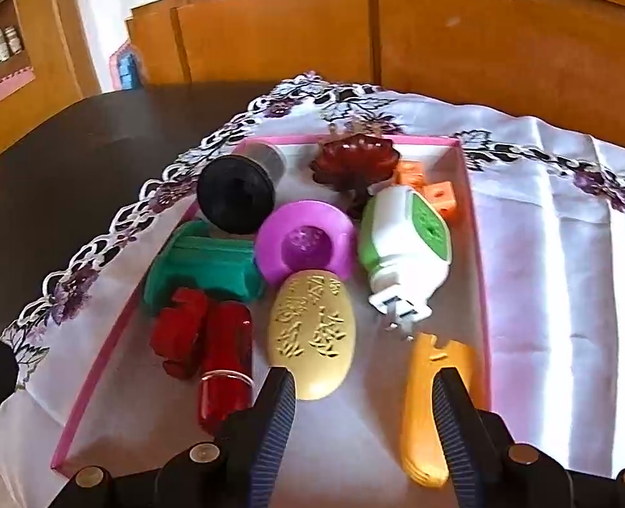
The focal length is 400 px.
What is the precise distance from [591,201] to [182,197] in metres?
0.362

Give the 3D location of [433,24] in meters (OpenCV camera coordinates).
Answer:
(0.145, -0.297, 0.431)

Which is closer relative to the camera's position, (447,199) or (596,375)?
(596,375)

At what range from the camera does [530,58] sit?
392 mm

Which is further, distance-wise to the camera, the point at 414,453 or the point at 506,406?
the point at 506,406

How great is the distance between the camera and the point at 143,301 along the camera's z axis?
8.54 inches

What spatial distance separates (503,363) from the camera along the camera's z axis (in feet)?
0.613

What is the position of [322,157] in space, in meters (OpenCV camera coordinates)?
(0.006, -0.066, 0.268)

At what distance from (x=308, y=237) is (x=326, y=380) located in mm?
77

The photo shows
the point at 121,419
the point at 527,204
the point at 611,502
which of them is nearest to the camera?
the point at 611,502

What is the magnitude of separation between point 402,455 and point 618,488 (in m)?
0.096

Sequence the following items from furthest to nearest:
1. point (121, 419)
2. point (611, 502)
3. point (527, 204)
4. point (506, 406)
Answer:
point (527, 204) > point (121, 419) > point (506, 406) > point (611, 502)

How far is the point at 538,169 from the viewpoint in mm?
315

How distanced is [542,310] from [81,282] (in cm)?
33.6

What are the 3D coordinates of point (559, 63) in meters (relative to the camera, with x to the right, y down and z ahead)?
(0.291, -0.238, 0.374)

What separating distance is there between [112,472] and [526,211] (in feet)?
1.072

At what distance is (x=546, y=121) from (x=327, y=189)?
1.092ft

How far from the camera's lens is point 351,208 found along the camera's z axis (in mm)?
272

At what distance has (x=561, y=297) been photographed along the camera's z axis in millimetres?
212

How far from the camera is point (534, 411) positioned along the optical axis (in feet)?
0.536

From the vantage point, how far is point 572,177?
0.304 metres

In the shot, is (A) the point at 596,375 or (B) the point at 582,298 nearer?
(A) the point at 596,375

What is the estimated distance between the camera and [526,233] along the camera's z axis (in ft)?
0.840
